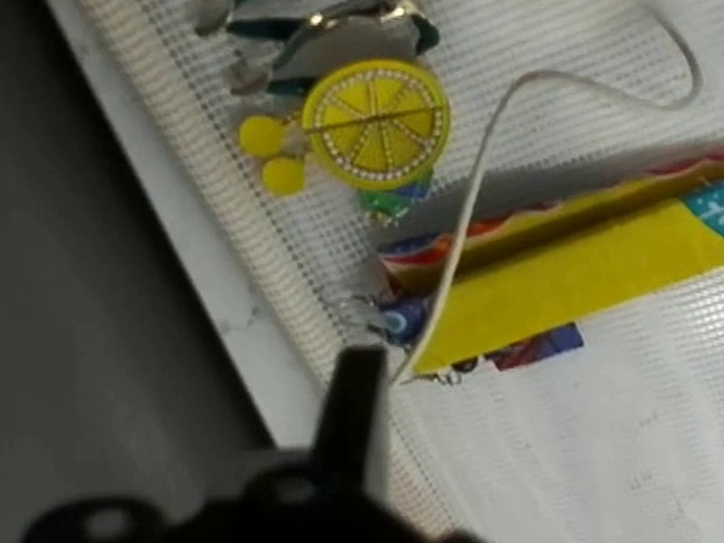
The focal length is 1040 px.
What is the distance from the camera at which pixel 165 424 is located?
318 millimetres

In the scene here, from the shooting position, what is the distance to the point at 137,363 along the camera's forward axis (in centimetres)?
30.6

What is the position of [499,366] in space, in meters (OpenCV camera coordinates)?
(0.039, 0.027, 0.293)

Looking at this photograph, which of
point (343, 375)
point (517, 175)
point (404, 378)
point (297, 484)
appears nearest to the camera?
point (297, 484)

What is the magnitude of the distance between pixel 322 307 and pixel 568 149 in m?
0.08

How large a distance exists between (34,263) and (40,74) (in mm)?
51

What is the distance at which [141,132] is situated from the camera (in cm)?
26.6

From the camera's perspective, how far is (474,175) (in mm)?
246

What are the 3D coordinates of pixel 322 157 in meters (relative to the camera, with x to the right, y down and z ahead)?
(-0.009, -0.028, 0.257)

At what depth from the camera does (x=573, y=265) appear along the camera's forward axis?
0.26 metres

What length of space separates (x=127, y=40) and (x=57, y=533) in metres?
0.16

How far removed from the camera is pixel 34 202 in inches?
10.84

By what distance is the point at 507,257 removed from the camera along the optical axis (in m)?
0.26

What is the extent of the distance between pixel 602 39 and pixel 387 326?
9.1 cm

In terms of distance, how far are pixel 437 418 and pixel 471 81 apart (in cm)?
10.7

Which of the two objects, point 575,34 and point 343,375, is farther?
point 575,34

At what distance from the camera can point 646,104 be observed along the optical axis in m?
0.25

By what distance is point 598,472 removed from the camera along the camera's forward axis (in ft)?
1.03

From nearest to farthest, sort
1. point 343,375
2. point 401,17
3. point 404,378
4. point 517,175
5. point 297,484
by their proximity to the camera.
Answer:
point 297,484 < point 343,375 < point 401,17 < point 517,175 < point 404,378

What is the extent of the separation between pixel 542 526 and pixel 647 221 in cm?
12.2

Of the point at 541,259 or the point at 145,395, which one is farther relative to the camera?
the point at 145,395

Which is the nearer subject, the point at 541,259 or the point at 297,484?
the point at 297,484

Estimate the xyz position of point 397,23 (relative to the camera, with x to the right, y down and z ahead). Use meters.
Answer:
(0.009, -0.057, 0.241)
